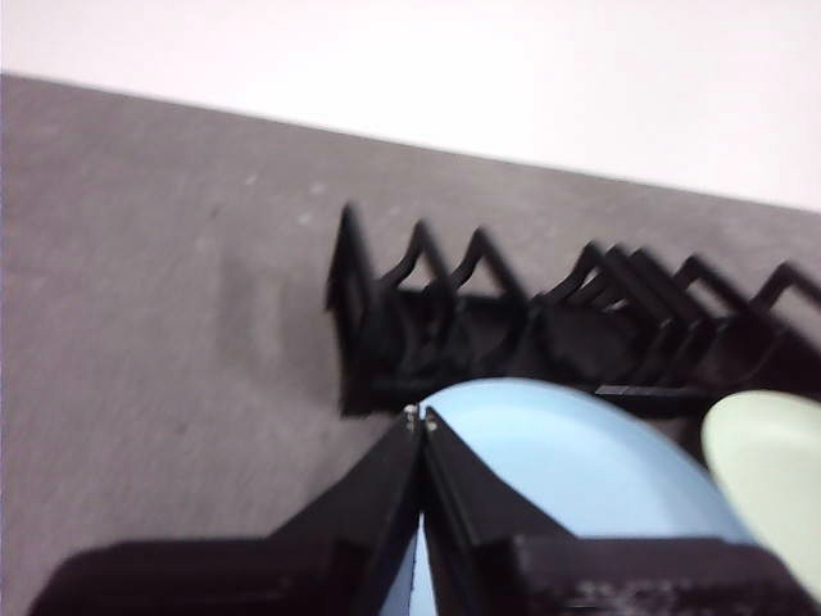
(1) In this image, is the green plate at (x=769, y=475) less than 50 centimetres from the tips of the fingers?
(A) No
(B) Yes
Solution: (B) Yes
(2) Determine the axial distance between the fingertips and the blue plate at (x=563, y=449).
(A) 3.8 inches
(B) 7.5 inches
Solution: (B) 7.5 inches
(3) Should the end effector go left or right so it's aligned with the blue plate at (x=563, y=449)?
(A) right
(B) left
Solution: (A) right
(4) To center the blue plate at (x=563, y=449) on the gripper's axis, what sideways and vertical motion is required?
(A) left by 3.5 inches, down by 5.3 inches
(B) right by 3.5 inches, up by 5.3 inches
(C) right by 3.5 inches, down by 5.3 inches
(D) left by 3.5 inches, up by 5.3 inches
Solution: (C) right by 3.5 inches, down by 5.3 inches
